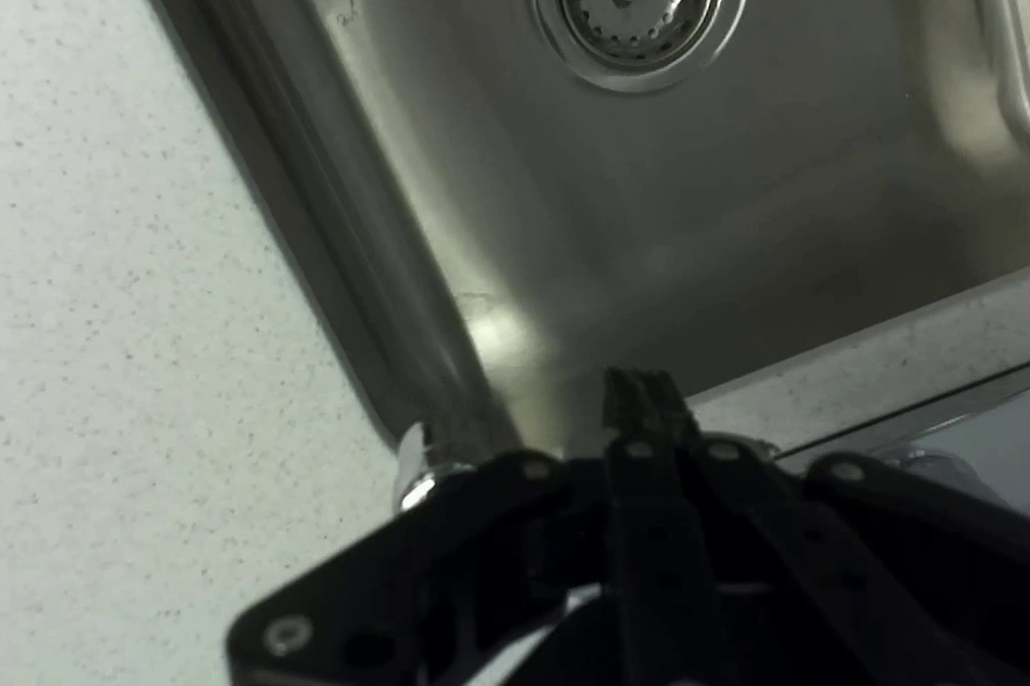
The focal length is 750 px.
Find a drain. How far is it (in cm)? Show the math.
Position in the image: (640, 12)
Endpoints: (540, 23), (735, 23)
Span in pixels = 735 − 540 = 195 px
Real span ≈ 10.7 cm
Distance from the camera = focal length × real span ÷ span in pixels = 750 × 10.7 ÷ 195 = 41.2 cm
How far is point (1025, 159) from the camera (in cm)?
40.9
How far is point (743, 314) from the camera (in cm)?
43.2
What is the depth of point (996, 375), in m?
0.30
